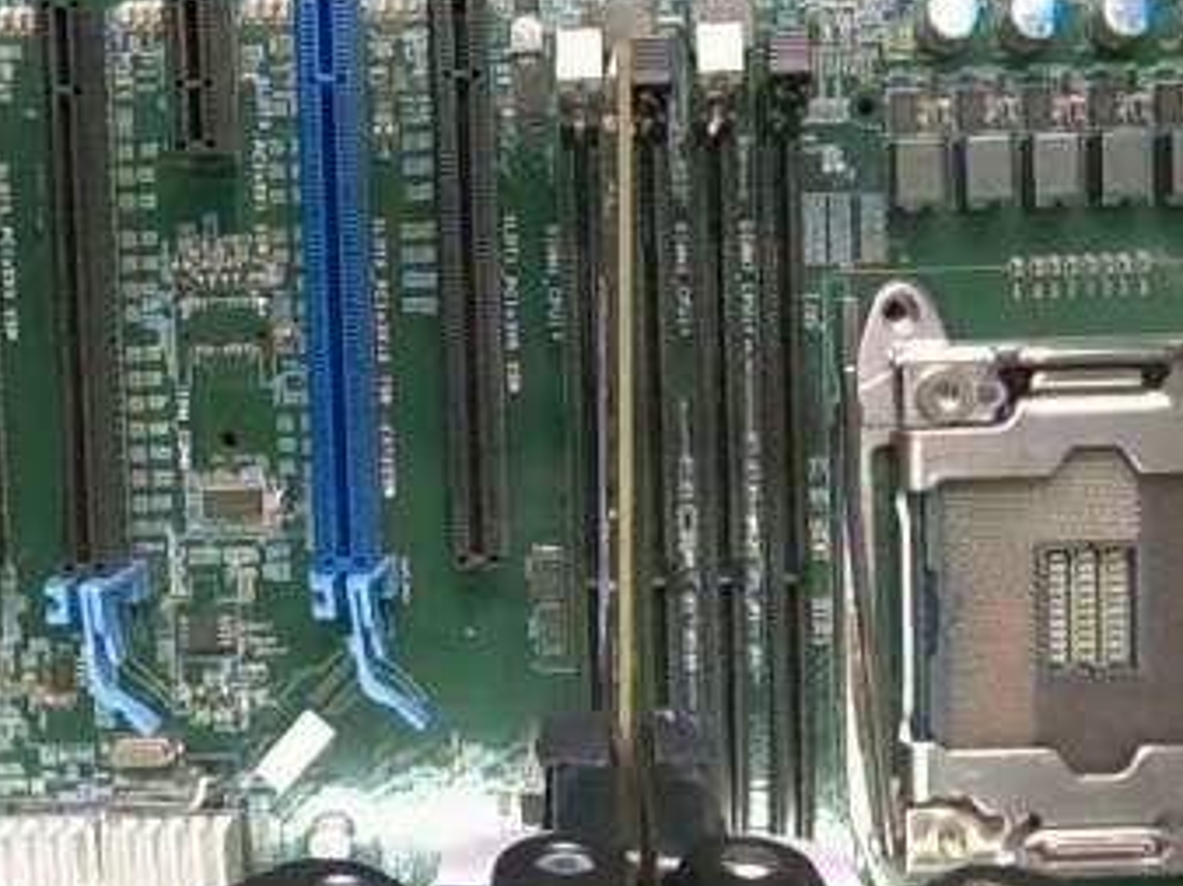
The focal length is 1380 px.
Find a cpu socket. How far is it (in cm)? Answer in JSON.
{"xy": [1097, 548], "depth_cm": 21.5}
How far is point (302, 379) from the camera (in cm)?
22.1
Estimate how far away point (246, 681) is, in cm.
22.3
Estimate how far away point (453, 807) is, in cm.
22.2
